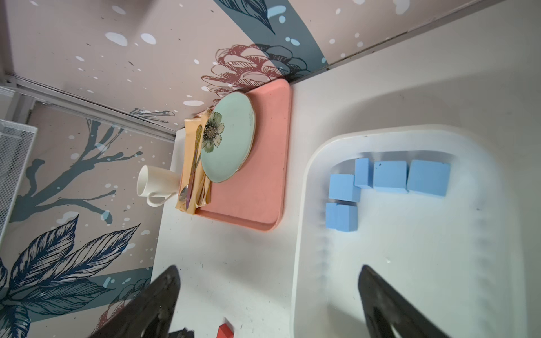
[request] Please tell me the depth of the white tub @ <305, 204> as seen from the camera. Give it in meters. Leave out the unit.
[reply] 0.226
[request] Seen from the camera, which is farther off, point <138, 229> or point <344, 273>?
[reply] point <138, 229>
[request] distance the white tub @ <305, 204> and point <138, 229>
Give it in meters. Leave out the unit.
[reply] 0.684
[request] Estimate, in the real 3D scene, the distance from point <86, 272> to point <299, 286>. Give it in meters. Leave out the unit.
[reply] 0.693
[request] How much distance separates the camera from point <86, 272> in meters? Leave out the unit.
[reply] 0.561
